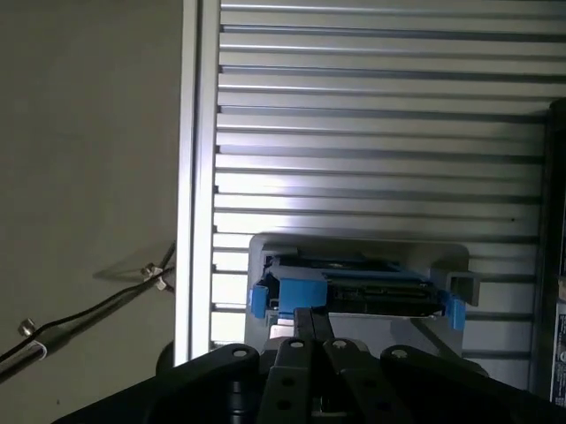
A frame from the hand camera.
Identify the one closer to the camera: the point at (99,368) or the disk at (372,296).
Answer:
The disk at (372,296)
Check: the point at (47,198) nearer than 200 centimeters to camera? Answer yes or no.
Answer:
Yes
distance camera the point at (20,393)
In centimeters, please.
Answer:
Approximately 120.1 centimeters
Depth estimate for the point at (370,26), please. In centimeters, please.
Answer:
Approximately 34.1 centimeters
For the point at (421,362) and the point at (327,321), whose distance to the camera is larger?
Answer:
The point at (327,321)
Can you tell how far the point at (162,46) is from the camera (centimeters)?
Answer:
Approximately 117.3 centimeters
